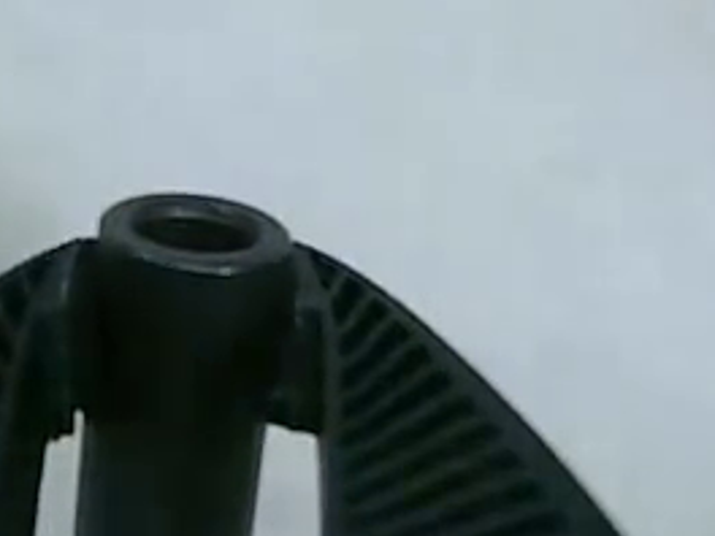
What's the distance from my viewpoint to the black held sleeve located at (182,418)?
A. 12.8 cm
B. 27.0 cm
A
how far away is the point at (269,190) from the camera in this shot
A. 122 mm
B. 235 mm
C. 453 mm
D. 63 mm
B
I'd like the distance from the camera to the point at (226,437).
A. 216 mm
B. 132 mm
B
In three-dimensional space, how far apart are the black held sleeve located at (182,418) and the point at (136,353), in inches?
0.3 in.
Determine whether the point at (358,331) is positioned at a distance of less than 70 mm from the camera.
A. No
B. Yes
A
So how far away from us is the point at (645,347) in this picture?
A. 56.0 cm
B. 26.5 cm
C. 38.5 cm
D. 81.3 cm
B
